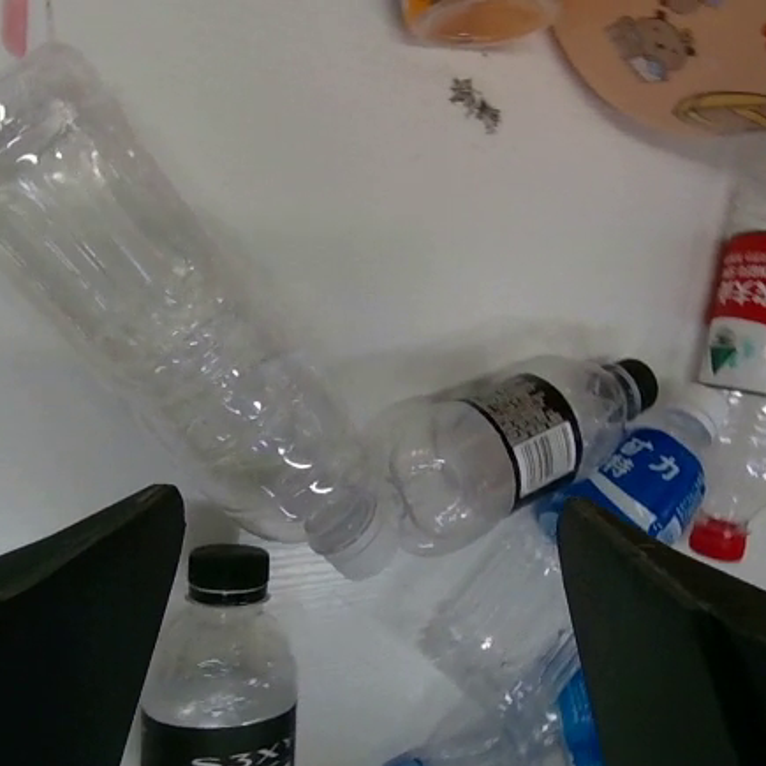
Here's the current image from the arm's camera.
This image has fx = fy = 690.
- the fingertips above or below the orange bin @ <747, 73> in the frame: below
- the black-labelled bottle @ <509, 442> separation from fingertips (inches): 5.9
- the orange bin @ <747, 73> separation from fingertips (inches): 9.4
